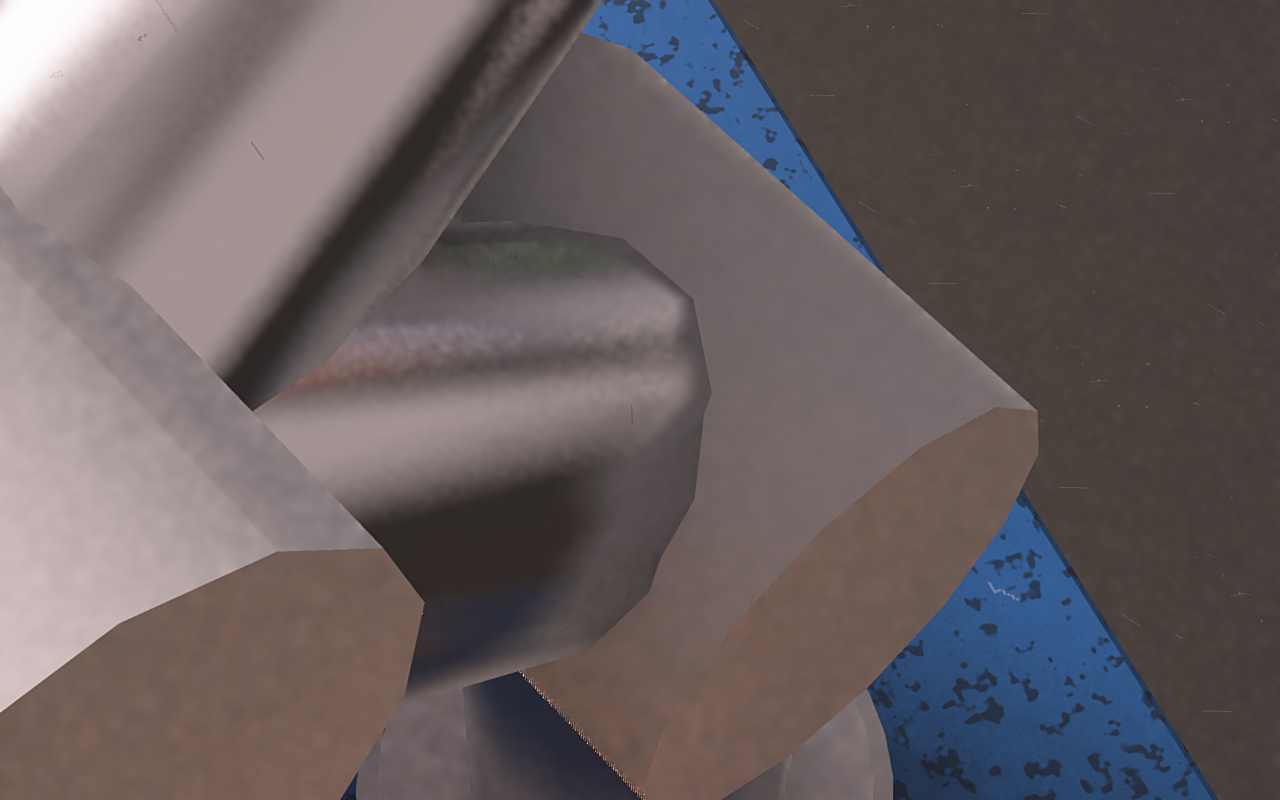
The spot at pixel <546, 737> is less than 20 cm from camera, true?

No

The spot at pixel <697, 676> and the spot at pixel <54, 665>: distance? Reply in plain English.

Around 13.3 cm.

I need the depth offset of the spot at pixel <631, 117> relative to the spot at pixel <54, 665>, please. Reply in plain English.

Estimated 15.2 cm.

depth check: the spot at pixel <697, 676> vs the spot at pixel <1148, 419>, which is farther
Reply in plain English.

The spot at pixel <1148, 419> is deeper.

Give me the depth of the spot at pixel <453, 694>. Reply in plain English.

About 49.2 cm.

Depth of the spot at pixel <1123, 288> from the viewer? Reply in plain English.

165.7 cm or so.

Could you work out the distance between the spot at pixel <1148, 419> and the spot at pixel <1123, 288>? Reply in plain English.

About 9.3 cm apart.

